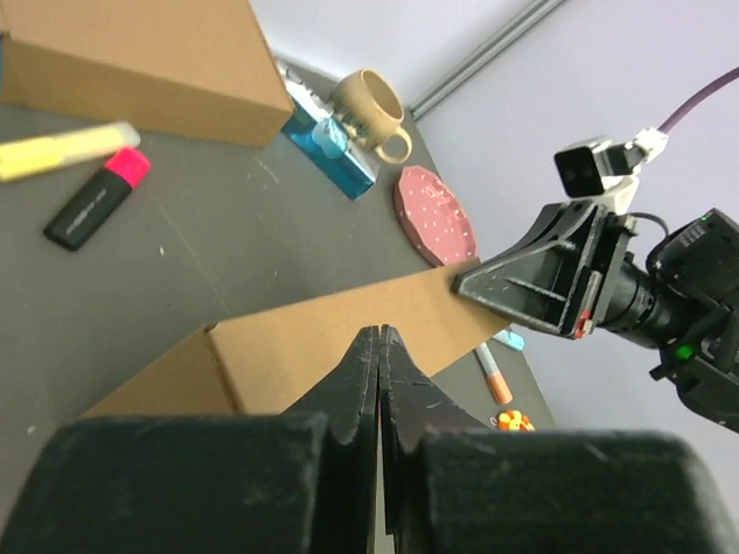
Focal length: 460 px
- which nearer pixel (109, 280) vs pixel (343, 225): Pixel (109, 280).
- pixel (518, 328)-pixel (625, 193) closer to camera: Pixel (625, 193).
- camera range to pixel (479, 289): 12.3 in.
